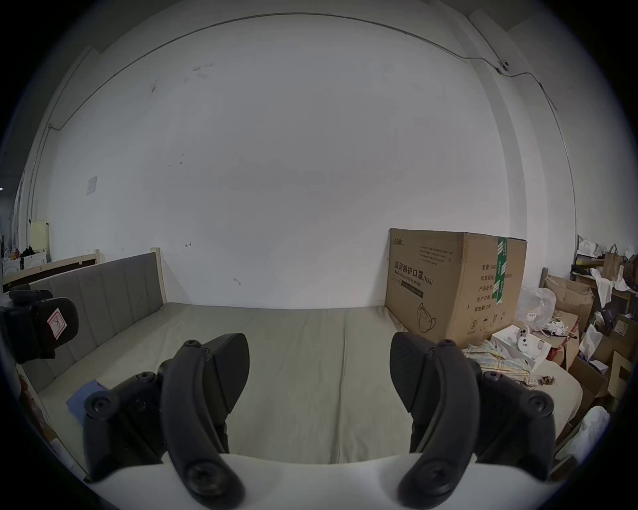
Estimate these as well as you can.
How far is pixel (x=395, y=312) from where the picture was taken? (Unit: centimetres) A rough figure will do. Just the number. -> 100
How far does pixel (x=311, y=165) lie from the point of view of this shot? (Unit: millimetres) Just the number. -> 1010
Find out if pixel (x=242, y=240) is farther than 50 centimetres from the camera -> yes
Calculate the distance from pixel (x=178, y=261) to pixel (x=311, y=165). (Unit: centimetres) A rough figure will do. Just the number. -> 104
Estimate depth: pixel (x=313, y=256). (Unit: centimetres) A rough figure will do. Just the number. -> 108
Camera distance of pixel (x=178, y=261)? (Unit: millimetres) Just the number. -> 1014
